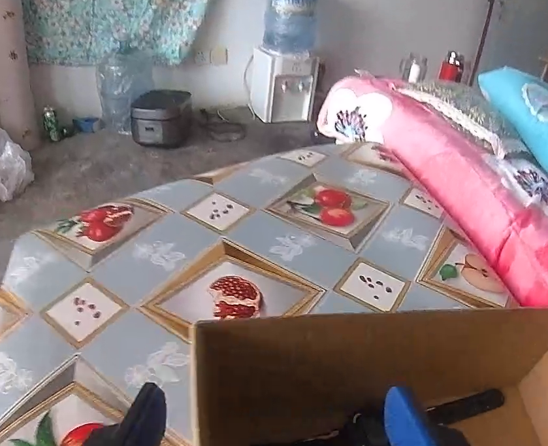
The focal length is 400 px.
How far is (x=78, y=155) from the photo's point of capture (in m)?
1.63

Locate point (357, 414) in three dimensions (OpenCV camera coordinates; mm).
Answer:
(66, 145, 279)

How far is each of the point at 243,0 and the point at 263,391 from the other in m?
2.01

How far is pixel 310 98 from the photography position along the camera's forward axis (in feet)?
6.65

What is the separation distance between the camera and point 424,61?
1320mm

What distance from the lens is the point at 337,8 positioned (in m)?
1.95

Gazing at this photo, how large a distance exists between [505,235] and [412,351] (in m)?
0.35

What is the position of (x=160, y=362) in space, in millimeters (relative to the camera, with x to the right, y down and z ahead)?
(-98, 117, 318)

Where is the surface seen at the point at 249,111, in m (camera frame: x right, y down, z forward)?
(-0.132, -0.612, 2.135)

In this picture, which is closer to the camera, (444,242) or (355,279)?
(355,279)

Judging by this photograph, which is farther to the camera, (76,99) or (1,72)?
(76,99)

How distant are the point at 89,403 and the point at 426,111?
2.566ft

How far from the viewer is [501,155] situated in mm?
658

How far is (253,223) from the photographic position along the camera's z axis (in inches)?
19.14

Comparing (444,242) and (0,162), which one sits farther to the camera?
(0,162)

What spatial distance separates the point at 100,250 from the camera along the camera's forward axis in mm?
422

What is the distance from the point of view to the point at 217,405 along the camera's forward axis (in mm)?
265

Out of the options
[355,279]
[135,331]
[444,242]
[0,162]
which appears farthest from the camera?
[0,162]

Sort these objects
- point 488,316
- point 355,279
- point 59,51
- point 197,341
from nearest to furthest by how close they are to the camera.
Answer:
point 197,341 → point 488,316 → point 355,279 → point 59,51

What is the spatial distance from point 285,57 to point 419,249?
159.0 centimetres

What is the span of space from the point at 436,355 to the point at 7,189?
1604 mm

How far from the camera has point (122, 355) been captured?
31.8cm

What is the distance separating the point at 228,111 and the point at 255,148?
17.64 inches
